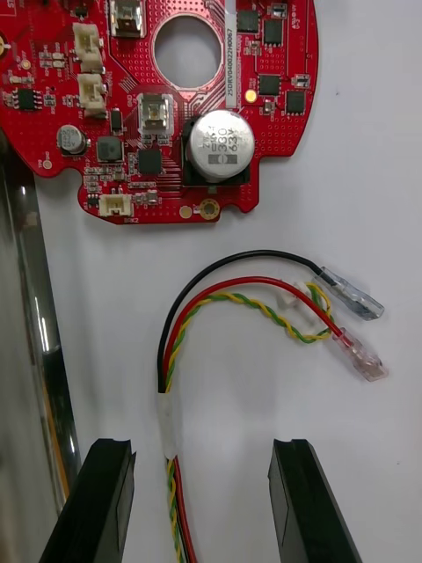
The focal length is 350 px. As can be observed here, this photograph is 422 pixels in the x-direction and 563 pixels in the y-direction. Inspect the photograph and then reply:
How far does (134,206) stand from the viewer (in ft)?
0.32

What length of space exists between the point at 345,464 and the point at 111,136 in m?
0.13

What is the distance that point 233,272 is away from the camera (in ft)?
0.36

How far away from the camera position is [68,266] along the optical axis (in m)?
0.11

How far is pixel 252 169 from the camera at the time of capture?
0.331 feet

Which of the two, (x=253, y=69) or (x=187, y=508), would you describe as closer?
(x=253, y=69)

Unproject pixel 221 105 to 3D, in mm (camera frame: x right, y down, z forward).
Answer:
(5, -49, 97)

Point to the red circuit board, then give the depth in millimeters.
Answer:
(158, 106), 94 millimeters

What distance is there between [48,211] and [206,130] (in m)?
0.06

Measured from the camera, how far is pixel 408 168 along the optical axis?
10.5 centimetres

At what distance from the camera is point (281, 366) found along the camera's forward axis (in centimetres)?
11.5

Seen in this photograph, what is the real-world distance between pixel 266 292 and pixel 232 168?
4.3 cm

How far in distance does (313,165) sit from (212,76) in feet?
0.13

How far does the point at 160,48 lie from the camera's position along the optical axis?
0.317ft

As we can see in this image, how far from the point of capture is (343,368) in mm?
116

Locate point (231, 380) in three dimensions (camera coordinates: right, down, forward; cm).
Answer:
(0.9, 3.3, 11.6)
